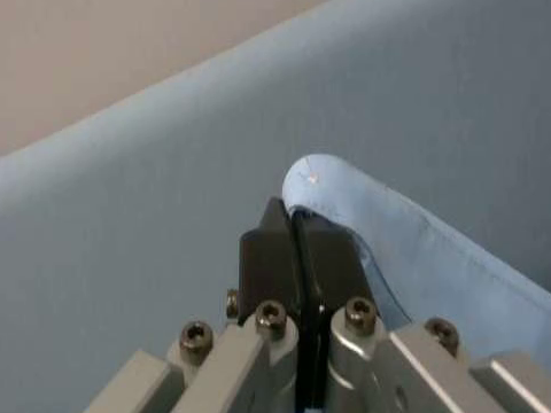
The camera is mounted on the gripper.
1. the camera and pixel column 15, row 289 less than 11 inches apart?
no
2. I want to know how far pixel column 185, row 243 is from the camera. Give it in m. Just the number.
0.497
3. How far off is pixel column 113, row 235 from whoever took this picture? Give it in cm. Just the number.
48.5
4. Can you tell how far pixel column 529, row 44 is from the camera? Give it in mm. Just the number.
477
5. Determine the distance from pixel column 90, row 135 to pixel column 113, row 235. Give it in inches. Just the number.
4.0
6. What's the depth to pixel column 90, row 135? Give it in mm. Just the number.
452
